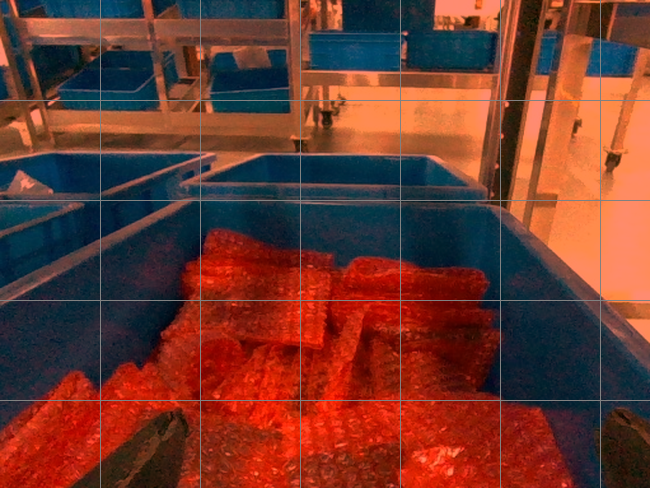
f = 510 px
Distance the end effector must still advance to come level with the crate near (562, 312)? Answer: 0.19 metres
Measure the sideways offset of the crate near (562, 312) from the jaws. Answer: right: 0.12 metres
